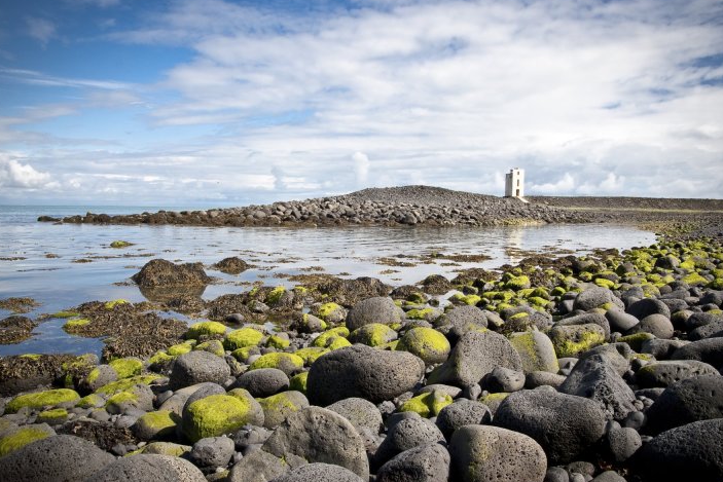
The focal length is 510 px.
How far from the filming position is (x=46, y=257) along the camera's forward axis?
685 inches

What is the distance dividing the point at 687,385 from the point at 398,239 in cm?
2297

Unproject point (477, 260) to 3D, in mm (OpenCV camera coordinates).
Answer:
(4162, 706, 18377)

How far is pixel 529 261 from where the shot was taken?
17710 mm

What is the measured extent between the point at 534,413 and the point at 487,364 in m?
1.77

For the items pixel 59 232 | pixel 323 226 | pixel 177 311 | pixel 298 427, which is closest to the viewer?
pixel 298 427

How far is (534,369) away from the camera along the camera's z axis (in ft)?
19.2

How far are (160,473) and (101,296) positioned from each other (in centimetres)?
927

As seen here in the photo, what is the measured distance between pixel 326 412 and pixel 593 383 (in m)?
2.35

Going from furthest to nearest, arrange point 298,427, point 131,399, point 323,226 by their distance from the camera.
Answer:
point 323,226 → point 131,399 → point 298,427

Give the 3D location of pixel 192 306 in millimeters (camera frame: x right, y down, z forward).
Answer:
(-3471, 1357, 10461)

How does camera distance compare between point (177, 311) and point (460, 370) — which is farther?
point (177, 311)

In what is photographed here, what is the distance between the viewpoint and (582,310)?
28.7ft

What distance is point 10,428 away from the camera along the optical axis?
180 inches

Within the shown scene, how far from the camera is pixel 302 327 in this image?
8711 millimetres

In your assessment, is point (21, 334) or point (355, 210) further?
point (355, 210)

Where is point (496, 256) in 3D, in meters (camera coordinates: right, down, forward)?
(5.19, 0.60, 19.78)

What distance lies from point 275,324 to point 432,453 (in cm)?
631

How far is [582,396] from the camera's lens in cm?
443

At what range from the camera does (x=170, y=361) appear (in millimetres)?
6840

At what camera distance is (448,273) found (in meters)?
15.1

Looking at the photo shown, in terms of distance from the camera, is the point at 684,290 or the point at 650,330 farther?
the point at 684,290

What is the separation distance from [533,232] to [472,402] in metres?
33.1
